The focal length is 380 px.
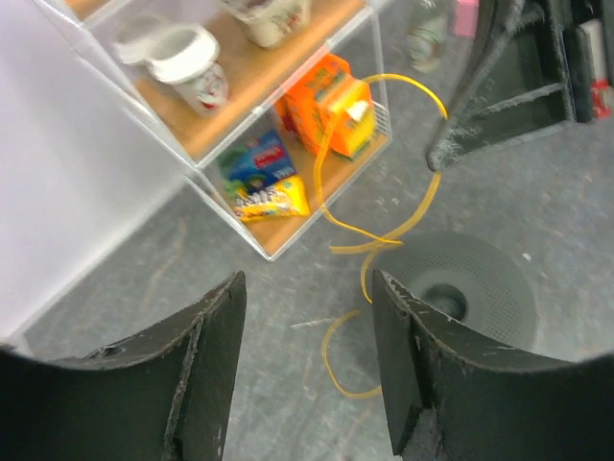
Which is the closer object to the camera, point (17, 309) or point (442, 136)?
point (442, 136)

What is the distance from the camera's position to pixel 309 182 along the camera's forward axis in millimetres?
649

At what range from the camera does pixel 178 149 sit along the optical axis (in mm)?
400

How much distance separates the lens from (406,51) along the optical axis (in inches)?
30.02

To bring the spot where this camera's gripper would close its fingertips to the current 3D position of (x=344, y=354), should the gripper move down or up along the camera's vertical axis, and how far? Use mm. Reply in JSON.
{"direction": "down", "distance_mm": 149}

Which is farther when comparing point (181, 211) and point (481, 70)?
point (181, 211)

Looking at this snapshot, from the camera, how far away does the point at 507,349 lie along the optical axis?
0.243ft

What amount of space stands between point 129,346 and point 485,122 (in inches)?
8.59

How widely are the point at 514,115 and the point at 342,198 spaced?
420 mm

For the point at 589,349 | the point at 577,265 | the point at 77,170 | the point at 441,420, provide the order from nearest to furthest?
1. the point at 441,420
2. the point at 589,349
3. the point at 577,265
4. the point at 77,170

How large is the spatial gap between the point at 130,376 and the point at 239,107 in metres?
0.407

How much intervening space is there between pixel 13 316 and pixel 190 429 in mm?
792

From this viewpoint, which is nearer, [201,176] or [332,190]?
[201,176]

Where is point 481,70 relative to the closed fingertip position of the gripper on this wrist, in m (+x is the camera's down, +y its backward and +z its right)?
(-0.109, -0.060, 0.097)

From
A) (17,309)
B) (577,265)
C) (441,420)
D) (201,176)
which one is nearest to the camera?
(441,420)

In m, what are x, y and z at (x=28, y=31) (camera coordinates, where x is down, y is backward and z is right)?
(-0.257, -0.480, -0.366)

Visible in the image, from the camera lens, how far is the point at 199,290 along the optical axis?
2.026 ft

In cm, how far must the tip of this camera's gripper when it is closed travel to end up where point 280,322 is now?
42.6

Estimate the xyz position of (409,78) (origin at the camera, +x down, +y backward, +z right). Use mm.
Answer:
(-296, -725, 186)

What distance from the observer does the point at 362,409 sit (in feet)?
1.559

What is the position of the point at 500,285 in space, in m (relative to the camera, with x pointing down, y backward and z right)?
(0.064, -0.439, 0.220)

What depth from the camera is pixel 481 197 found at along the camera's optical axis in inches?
22.49

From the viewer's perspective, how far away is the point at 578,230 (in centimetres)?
51.1

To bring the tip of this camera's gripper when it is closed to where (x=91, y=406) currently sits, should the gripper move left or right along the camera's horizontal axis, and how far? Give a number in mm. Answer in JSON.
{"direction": "left", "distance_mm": 27}

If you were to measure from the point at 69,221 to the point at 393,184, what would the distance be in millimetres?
561

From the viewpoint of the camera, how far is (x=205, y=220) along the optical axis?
2.242 ft

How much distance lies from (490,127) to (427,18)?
0.518 meters
